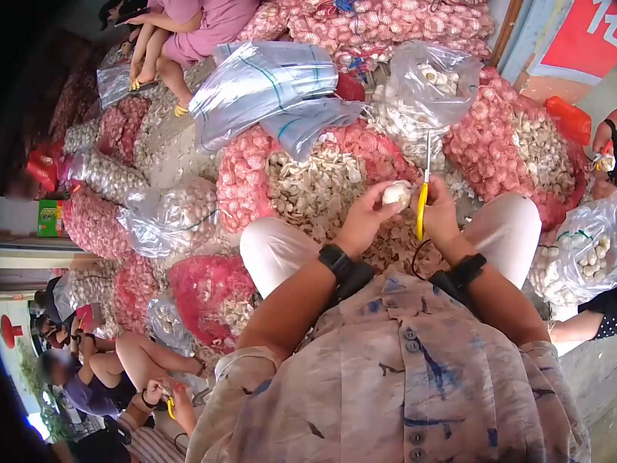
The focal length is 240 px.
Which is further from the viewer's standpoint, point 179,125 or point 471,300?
point 179,125

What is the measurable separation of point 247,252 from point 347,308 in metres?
0.268

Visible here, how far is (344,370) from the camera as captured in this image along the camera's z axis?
17.0 cm

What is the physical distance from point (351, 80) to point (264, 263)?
82.7 centimetres

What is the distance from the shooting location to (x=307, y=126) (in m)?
0.606

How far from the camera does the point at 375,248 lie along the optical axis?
0.765 m

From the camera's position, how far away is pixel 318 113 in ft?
2.083

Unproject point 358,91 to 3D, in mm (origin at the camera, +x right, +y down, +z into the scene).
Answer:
(187, -599, 868)

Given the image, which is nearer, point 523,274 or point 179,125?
point 523,274

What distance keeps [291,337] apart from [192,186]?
809 millimetres

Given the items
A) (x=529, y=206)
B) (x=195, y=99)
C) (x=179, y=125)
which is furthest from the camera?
(x=179, y=125)

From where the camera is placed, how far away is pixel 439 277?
1.123ft

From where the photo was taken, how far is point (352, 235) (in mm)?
394

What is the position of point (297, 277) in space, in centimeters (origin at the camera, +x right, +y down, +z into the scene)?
(-1.8, 7.0, 36.1)

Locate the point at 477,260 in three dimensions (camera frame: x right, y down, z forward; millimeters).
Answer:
(259, 43, 298)

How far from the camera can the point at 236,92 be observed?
0.862m

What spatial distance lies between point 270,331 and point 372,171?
1.982ft

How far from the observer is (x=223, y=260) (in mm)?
1050

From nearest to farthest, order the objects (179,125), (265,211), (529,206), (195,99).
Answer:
(529,206)
(265,211)
(195,99)
(179,125)

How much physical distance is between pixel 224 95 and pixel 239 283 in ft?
2.626

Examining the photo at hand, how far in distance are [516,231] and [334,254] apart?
1.093 feet

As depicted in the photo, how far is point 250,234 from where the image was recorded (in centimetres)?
50.0

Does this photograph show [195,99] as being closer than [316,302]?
No
